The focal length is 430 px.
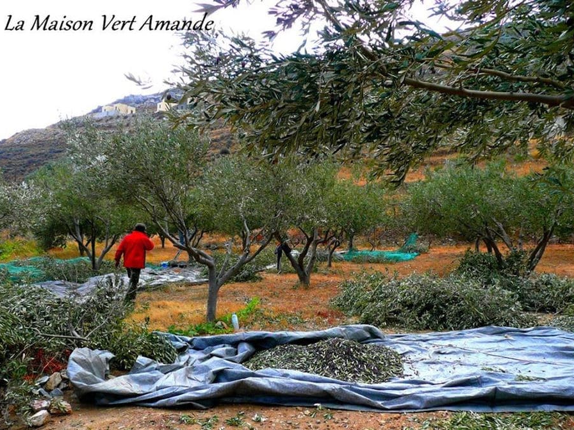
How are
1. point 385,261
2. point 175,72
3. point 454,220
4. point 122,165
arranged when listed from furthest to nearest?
point 385,261 → point 454,220 → point 122,165 → point 175,72

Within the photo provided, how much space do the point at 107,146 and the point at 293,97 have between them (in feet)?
22.9

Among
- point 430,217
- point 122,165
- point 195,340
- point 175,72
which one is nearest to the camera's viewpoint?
point 175,72

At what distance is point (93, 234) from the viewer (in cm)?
2039

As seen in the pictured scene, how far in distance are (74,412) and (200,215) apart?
16804 millimetres

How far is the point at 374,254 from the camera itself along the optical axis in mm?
26484

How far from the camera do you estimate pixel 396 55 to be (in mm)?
3262

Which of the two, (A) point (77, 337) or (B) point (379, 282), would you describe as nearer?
(A) point (77, 337)

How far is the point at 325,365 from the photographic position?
5.68m

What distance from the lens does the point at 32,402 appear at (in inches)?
178

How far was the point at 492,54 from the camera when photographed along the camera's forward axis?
392 centimetres

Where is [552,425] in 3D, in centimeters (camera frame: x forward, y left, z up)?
(429, -262, -209)

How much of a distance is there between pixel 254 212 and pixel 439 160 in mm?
47119

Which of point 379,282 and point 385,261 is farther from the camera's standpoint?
point 385,261

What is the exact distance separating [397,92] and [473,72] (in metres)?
0.71

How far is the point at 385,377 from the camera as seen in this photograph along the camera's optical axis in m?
5.55

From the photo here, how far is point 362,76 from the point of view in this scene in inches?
127

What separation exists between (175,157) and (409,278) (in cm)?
625

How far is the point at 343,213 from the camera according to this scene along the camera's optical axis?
19156 millimetres

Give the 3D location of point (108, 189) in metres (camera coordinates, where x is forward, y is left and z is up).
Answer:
(9.55, 3.93, 0.57)

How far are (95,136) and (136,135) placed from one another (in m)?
1.86

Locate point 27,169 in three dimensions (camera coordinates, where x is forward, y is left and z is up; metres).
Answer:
(53.91, 32.25, 5.61)

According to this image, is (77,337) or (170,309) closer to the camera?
(77,337)
